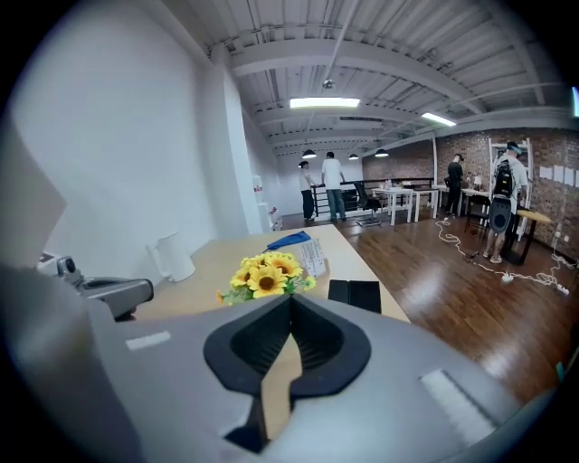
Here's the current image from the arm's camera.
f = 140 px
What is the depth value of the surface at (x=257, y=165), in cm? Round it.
Along the camera's viewing axis, the surface at (x=257, y=165) is 290 cm out.
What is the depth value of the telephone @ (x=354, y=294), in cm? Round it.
Along the camera's viewing axis, the telephone @ (x=354, y=294) is 27 cm out.
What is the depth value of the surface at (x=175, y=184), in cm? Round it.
Along the camera's viewing axis, the surface at (x=175, y=184) is 72 cm out.
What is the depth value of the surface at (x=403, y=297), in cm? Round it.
Along the camera's viewing axis, the surface at (x=403, y=297) is 98 cm out.
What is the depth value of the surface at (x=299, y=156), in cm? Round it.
Along the camera's viewing axis, the surface at (x=299, y=156) is 515 cm out.
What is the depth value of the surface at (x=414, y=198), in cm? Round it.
Along the camera's viewing axis, the surface at (x=414, y=198) is 328 cm out.
